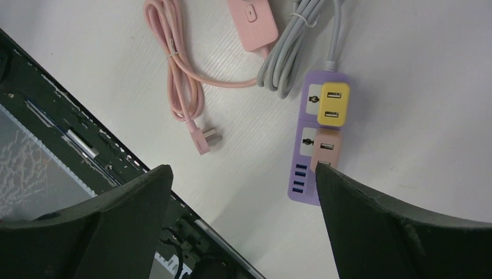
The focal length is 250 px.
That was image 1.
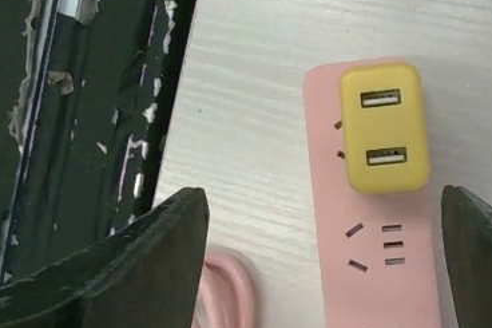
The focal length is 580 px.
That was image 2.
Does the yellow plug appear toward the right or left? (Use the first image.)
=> Right.
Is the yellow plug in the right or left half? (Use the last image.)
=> Right.
